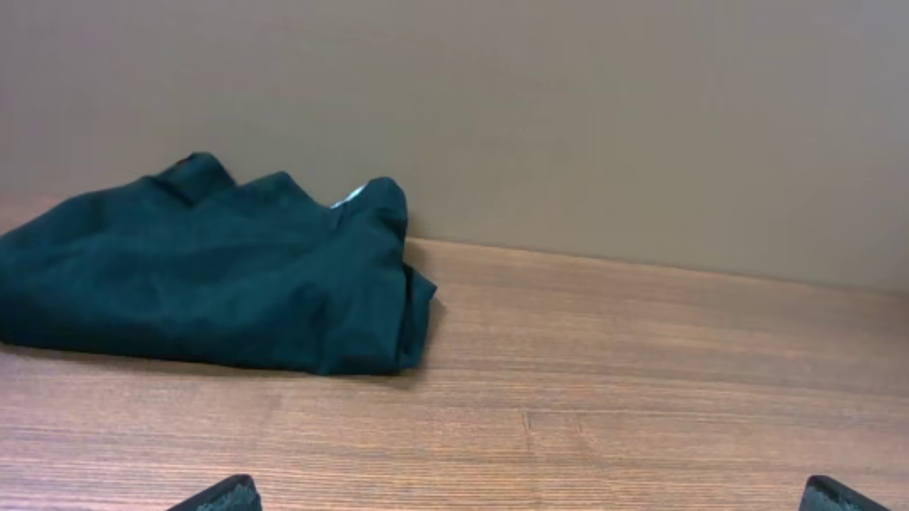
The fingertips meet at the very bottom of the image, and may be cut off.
<question>how far is the dark garment at (x=190, y=266) in front of gripper along the direction its pointing
[centimetres] Roughly is fine. Just the number.</question>
<answer>29</answer>
<question>How far laterally do the gripper fingers have to travel to be aligned with the dark garment at (x=190, y=266), in centimetres? Roughly is fine. Just the number. Use signs: + is right.</question>
<answer>-24</answer>
